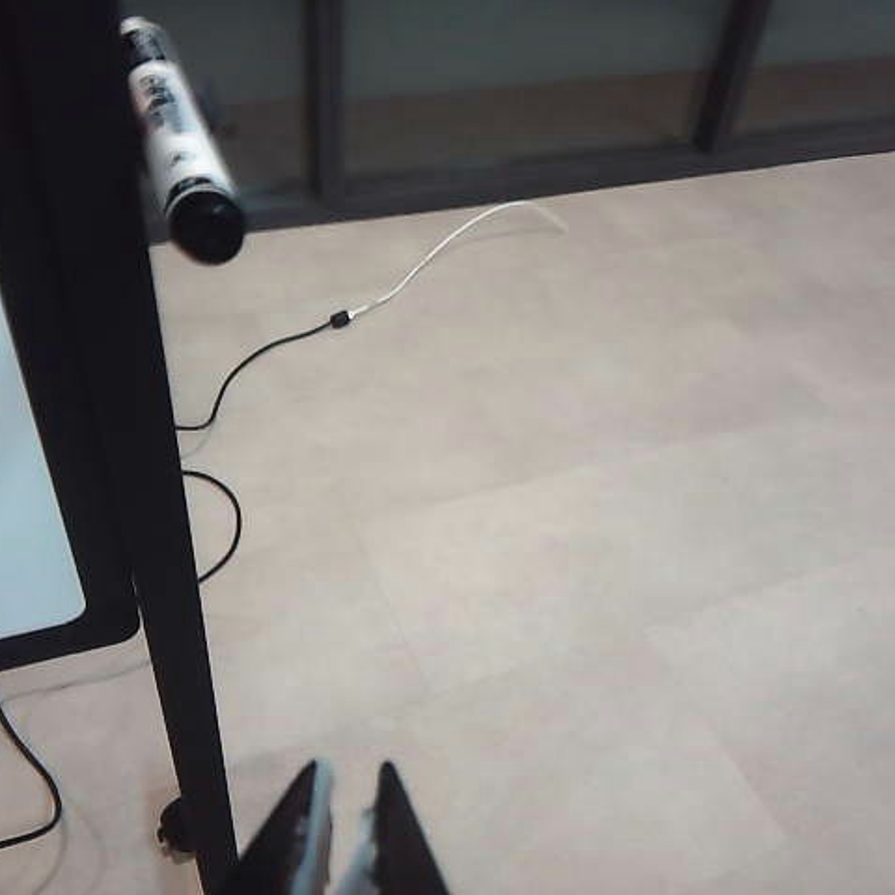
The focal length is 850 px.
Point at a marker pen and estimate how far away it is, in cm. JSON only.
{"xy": [178, 140], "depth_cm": 18.4}
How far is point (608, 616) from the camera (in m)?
1.20
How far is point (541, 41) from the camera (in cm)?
196.9
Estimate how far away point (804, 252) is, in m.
2.10
